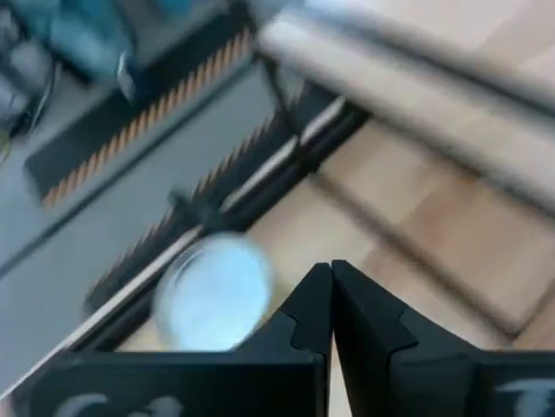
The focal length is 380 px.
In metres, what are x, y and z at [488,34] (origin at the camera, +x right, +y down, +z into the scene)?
(0.093, -0.077, 0.160)

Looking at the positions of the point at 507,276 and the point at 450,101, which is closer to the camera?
the point at 450,101

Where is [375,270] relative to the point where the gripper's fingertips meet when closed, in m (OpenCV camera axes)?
(0.059, 0.027, 0.170)

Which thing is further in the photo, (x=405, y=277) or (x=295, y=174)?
(x=295, y=174)

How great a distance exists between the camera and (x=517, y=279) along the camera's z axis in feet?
0.796

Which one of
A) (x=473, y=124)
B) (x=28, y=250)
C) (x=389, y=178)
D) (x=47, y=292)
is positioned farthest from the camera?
(x=28, y=250)

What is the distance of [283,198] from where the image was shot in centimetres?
34.0

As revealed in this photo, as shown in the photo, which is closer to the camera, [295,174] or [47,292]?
[295,174]

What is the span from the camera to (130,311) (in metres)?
0.310

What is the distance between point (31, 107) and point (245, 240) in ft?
8.166

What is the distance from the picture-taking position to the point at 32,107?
2.268 meters

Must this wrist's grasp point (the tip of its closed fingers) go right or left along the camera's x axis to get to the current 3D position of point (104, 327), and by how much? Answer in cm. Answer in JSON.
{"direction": "left", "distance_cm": 15.5}

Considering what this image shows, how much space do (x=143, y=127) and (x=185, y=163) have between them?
0.389 m

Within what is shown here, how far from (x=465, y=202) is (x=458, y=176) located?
24mm

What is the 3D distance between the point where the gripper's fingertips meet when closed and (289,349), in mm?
52

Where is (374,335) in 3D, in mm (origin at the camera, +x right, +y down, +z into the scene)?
(17, 22, 65)

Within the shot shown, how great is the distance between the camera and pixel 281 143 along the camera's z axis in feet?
1.144

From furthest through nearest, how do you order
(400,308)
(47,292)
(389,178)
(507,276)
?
(47,292) → (389,178) → (507,276) → (400,308)

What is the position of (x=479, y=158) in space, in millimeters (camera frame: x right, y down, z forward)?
(74, -18, 133)

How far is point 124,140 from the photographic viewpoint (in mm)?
1793

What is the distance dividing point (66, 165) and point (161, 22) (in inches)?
40.97

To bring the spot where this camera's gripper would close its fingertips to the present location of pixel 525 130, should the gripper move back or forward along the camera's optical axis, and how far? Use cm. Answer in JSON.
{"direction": "forward", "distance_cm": 2.2}

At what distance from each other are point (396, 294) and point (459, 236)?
6.4 cm

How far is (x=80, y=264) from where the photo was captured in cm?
148.1

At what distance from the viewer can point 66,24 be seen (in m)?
1.789

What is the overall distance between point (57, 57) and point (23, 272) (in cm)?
142.8

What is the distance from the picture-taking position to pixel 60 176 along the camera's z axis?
5.965 feet
